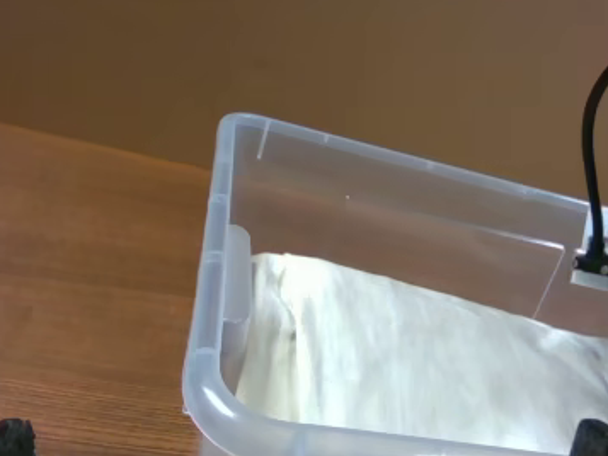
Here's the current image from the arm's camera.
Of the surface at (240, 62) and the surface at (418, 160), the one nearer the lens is the surface at (418, 160).
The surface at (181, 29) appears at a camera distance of 21 inches.
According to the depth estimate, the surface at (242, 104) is 23 inches from the camera.
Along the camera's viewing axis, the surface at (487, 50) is 22 inches out.
